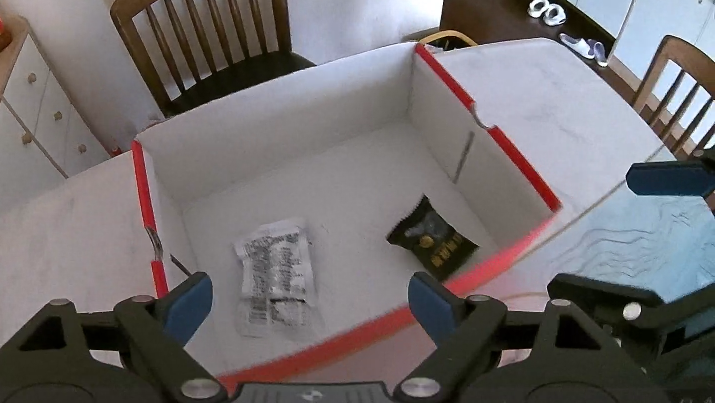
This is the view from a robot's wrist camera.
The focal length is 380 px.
For the black packet located at (x=424, y=233), the stationary target, which direction must the white printed snack packet located at (x=277, y=293) be moved horizontally in the image?
right
width of the white printed snack packet located at (x=277, y=293) more than 10 centimetres? Return a boolean.
false
